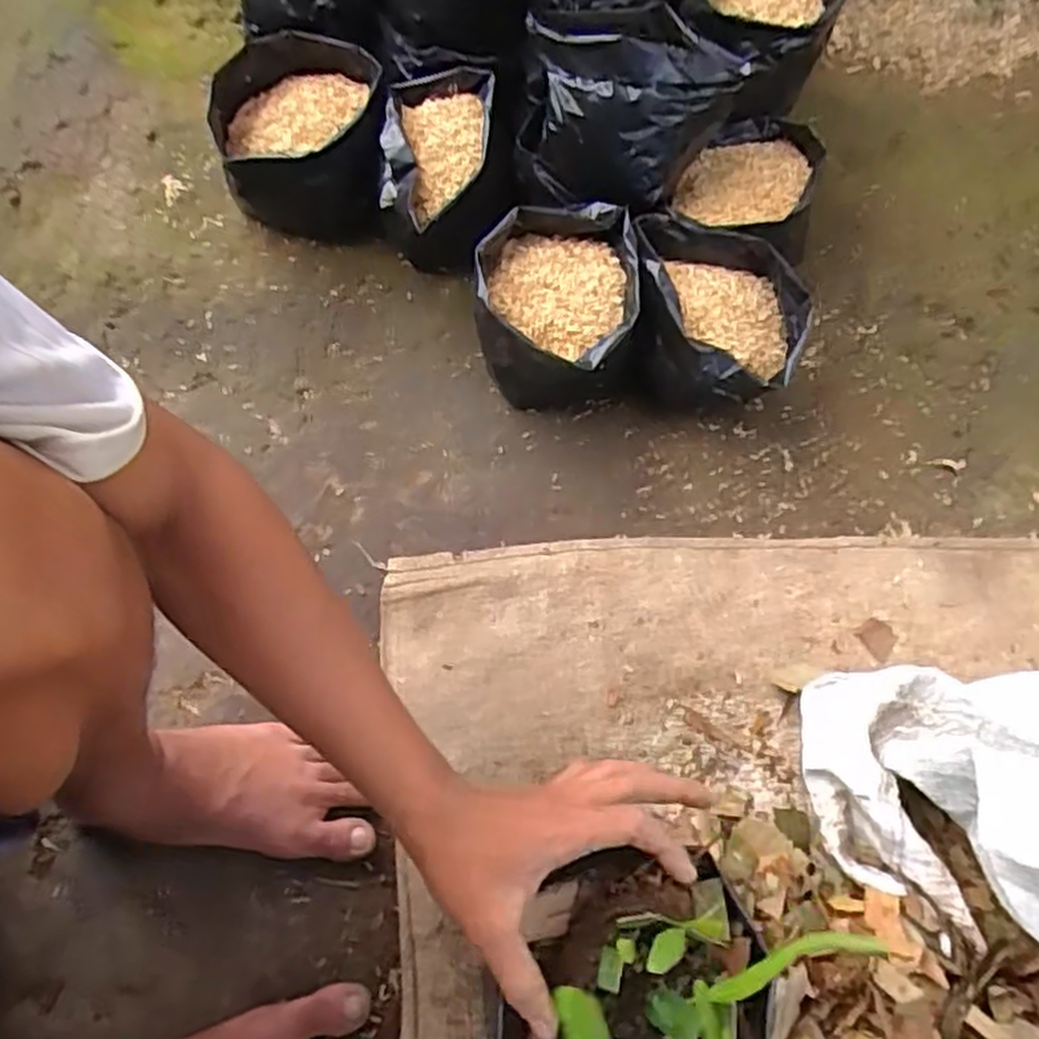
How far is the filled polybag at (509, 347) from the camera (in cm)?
73.7
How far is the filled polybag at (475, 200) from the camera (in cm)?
81.3
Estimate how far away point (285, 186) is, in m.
0.749
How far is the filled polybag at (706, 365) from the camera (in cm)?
73.6
